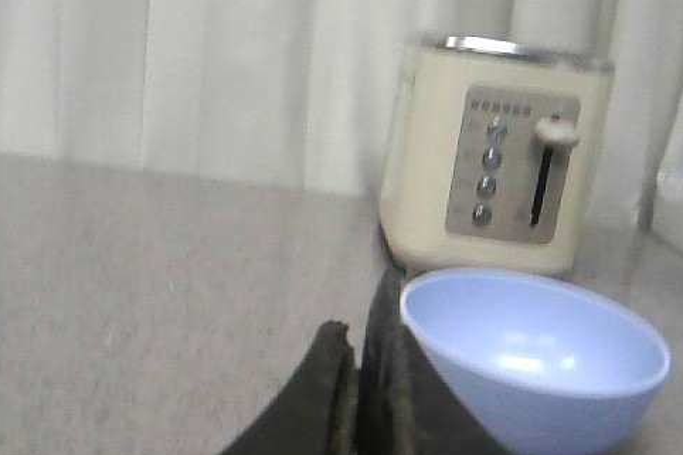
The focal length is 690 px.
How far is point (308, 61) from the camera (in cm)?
75.2
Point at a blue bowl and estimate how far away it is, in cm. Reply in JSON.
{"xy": [554, 366], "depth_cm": 39.4}
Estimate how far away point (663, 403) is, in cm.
40.6
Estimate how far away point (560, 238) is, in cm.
52.6
